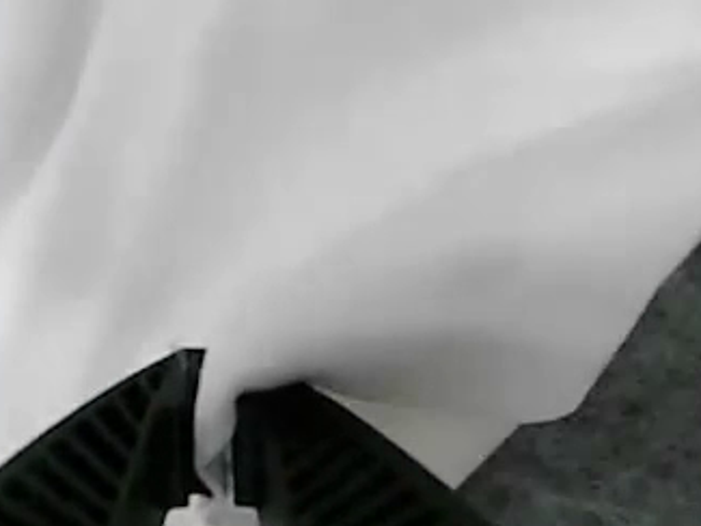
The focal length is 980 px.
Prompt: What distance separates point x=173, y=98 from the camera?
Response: 13.1 centimetres

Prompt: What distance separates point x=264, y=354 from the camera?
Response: 13.0 centimetres

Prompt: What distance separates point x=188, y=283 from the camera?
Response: 13.4 centimetres

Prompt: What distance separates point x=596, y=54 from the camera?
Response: 12.6 centimetres

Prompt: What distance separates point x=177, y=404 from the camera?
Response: 11.9 centimetres

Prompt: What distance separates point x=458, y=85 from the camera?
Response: 12.7 centimetres

